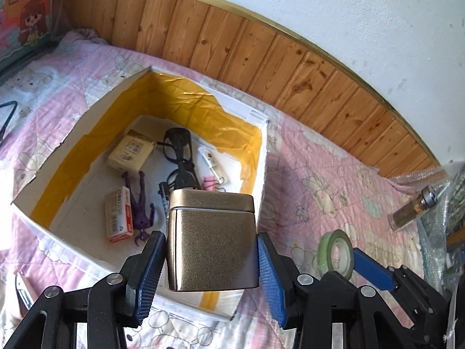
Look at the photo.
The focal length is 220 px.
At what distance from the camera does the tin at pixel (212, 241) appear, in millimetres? Around 107 mm
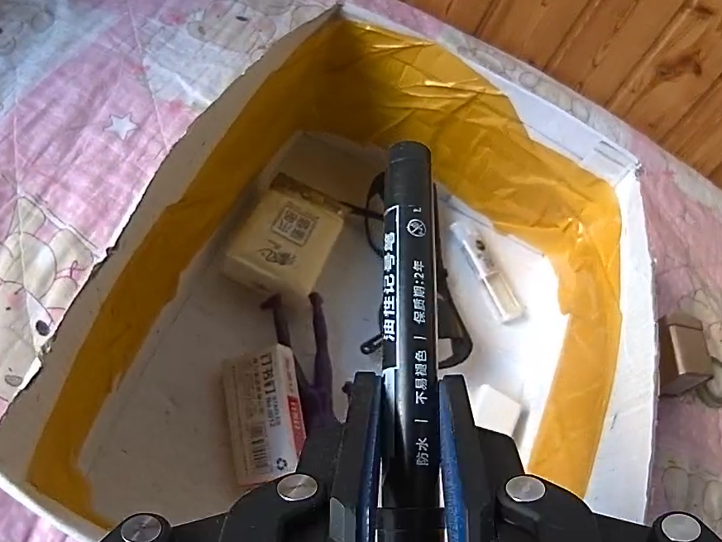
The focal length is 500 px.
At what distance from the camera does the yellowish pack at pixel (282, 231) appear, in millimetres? Around 286 mm
